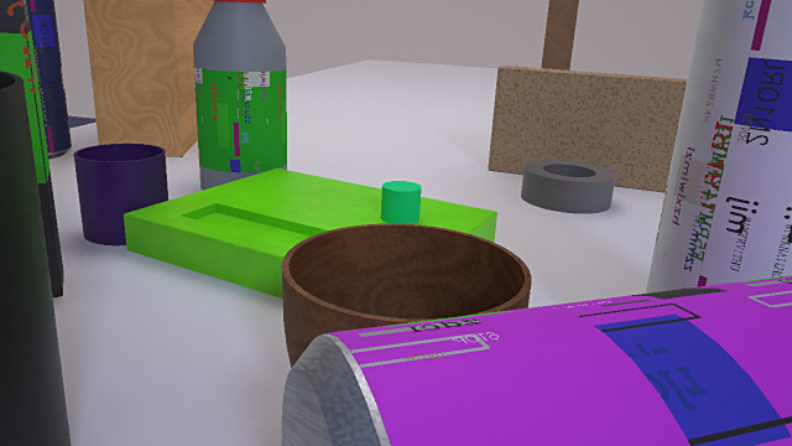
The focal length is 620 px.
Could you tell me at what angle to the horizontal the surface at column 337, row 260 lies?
Approx. 88 deg.
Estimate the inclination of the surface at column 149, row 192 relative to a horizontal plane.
Approx. 90 deg.
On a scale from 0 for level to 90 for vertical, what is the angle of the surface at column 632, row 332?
Approx. 3 deg.
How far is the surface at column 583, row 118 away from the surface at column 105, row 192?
Approx. 12 inches.
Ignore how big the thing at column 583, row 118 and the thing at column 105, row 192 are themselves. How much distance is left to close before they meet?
Approx. 9 inches.
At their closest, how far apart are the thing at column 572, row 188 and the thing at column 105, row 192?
Approx. 8 inches.
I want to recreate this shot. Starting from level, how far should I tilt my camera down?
Approx. 19 deg.
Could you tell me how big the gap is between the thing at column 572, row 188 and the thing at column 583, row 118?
Approx. 1 inch.
